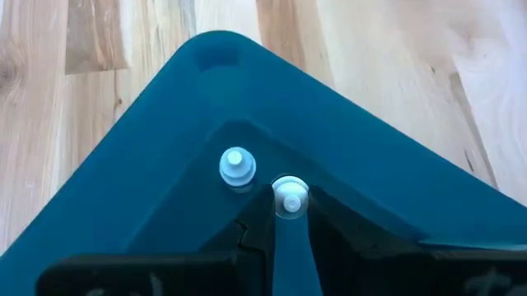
Operator: What's the white cap at (236,160)'s width? Report lengths in centimetres.
Robot: My estimate is 1.7 cm.
Operator: Say the depth of the white cap at (236,160). Report lengths in centimetres.
Robot: Roughly 11.3 cm.
